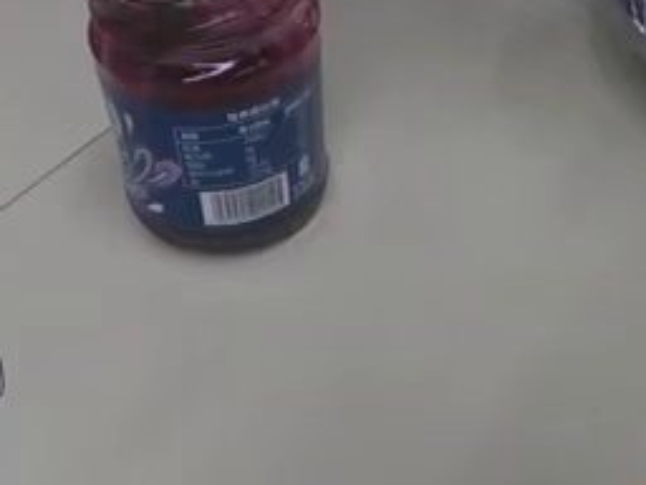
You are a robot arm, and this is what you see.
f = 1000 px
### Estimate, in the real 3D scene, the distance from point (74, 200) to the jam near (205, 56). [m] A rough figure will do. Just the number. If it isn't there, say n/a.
0.09

